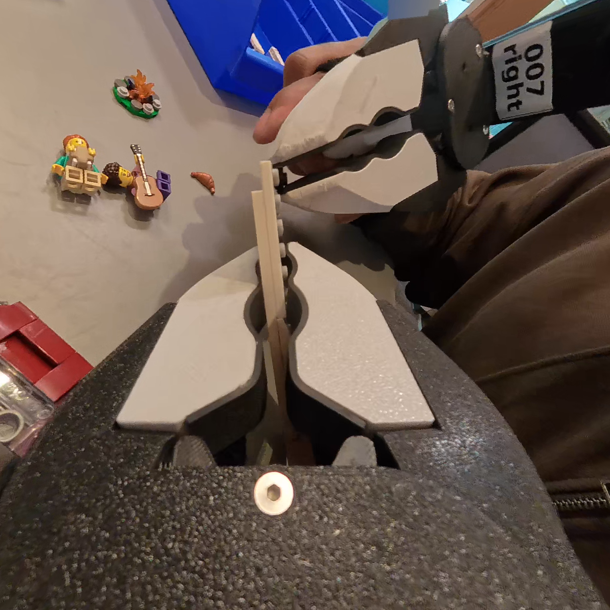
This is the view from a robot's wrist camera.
Query: I'd like the distance from the camera to pixel 135,222.
Result: ~17.7 centimetres.
Query: Give me the difference in range between pixel 210,52 and pixel 589,337, the first being farther.
Result: ~4.9 centimetres.
Query: Checking: how far is pixel 432,177 from my camera right now?
Result: ~16.3 centimetres.
Query: What's the straight distance from pixel 334,248 over to pixel 451,268?
Result: ~13.9 centimetres.
Query: For this image, is pixel 451,268 less than 20 centimetres away from the camera?
Result: No.
